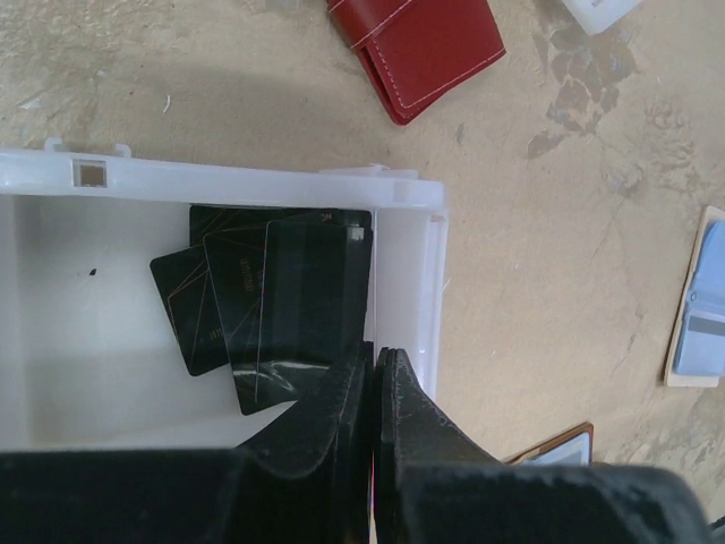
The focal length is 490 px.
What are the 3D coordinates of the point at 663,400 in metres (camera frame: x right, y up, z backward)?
(0.270, -0.116, -0.412)

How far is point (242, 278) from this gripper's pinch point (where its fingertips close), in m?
0.090

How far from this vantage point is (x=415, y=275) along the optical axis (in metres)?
0.218

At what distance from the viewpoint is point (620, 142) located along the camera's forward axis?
0.325 m

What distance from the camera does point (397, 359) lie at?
12.3 centimetres

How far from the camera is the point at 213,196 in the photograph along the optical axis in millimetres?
138

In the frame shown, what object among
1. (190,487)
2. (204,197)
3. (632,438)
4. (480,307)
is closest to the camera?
(190,487)

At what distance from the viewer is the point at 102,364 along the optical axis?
201mm

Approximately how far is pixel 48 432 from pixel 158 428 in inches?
1.53

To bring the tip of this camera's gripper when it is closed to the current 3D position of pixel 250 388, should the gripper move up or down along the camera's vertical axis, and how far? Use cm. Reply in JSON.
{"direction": "down", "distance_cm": 2.7}

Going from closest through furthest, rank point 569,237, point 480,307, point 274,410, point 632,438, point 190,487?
point 190,487 < point 274,410 < point 480,307 < point 569,237 < point 632,438

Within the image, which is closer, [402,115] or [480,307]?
[402,115]

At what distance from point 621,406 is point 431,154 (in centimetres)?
27.8

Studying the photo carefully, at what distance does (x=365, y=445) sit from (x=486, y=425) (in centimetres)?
23.6

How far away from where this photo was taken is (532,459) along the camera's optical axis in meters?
0.332

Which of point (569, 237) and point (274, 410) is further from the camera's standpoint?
point (569, 237)

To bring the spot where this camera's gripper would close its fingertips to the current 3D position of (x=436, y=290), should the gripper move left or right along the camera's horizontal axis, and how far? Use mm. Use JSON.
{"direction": "right", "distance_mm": 30}

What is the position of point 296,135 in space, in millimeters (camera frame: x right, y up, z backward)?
(-29, 62, -224)

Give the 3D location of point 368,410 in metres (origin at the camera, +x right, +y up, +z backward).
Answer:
(0.002, -0.031, -0.109)

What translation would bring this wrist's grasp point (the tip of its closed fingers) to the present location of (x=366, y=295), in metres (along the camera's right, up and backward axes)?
(-0.002, 0.014, -0.097)

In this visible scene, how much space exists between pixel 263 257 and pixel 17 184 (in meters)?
0.108

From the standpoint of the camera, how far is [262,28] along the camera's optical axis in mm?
210

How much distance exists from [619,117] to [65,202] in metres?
0.325

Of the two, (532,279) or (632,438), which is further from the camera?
(632,438)

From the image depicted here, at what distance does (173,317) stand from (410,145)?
140mm

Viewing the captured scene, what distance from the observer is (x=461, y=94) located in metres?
0.259

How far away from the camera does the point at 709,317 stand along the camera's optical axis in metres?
0.410
